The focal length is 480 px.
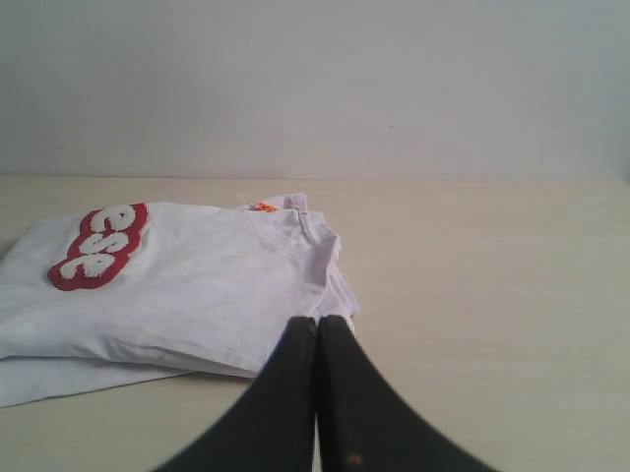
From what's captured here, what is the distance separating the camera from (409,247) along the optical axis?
1.780ft

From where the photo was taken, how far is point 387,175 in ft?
2.24

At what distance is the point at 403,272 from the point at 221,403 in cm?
22.7

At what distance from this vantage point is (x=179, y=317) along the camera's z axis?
0.42 metres

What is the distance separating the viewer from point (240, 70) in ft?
1.96

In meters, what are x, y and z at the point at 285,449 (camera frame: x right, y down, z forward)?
(-0.004, 0.031, 0.065)

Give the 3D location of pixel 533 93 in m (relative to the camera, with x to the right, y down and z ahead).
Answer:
(0.270, -0.149, 0.603)

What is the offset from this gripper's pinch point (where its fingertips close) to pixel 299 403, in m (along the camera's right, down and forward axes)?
(-0.004, -0.003, -0.042)

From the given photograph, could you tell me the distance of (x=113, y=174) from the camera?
0.69m

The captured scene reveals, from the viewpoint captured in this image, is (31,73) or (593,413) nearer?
(593,413)

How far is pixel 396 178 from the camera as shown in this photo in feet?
2.26

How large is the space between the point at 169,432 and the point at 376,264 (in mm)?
261

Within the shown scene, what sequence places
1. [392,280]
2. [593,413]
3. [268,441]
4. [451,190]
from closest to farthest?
[268,441] < [593,413] < [392,280] < [451,190]

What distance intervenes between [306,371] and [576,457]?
322mm

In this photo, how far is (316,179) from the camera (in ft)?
2.27

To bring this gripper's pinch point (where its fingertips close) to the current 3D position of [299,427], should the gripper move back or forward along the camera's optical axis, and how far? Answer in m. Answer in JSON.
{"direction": "back", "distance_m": 0.049}

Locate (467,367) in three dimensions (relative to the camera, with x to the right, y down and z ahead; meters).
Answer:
(0.123, 0.123, 0.392)

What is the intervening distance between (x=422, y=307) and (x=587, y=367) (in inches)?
5.41

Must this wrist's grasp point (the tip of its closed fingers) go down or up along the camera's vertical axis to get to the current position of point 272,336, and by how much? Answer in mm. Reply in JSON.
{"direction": "down", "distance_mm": 68}

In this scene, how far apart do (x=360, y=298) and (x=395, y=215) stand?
0.569ft

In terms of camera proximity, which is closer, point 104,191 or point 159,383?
point 159,383

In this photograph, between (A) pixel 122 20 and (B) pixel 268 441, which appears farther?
(A) pixel 122 20

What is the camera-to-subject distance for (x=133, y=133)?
2.159ft

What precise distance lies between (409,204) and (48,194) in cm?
47.4

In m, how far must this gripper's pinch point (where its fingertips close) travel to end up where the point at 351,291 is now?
0.36

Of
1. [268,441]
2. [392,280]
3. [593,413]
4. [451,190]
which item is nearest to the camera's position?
[268,441]

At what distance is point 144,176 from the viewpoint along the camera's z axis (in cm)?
69.6
